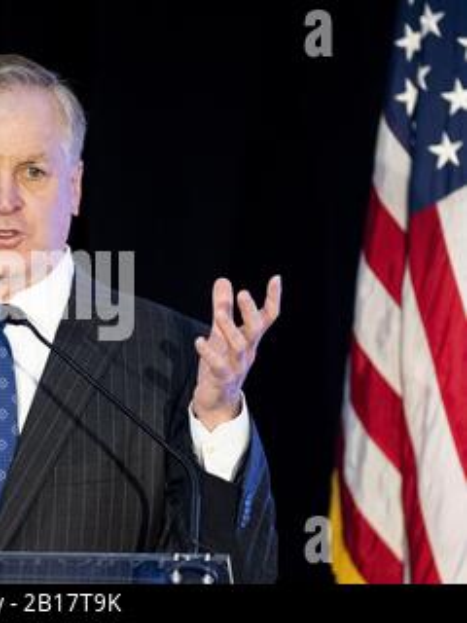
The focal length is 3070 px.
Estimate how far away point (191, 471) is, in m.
4.449
